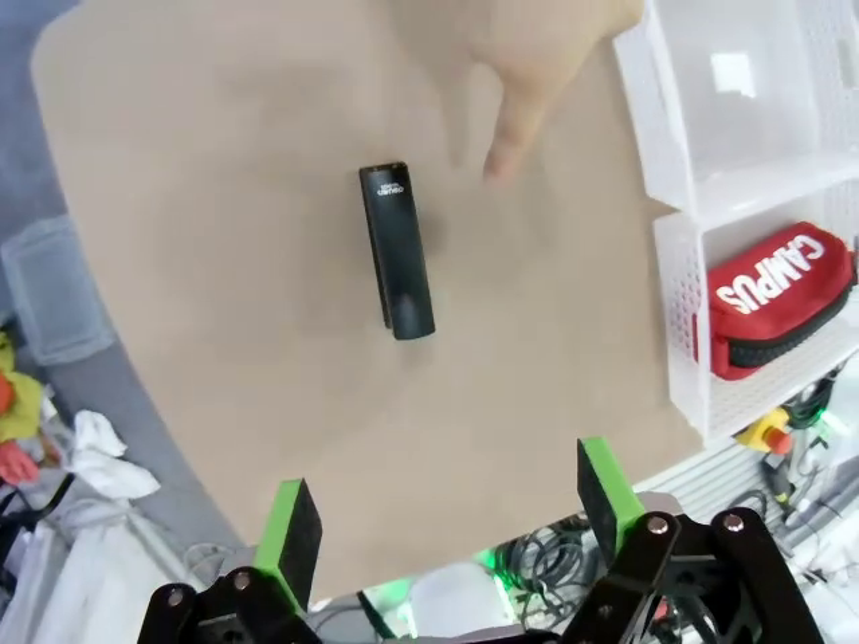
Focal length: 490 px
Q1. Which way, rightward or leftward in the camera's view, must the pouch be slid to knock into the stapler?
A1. leftward

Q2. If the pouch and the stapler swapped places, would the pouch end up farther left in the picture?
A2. yes

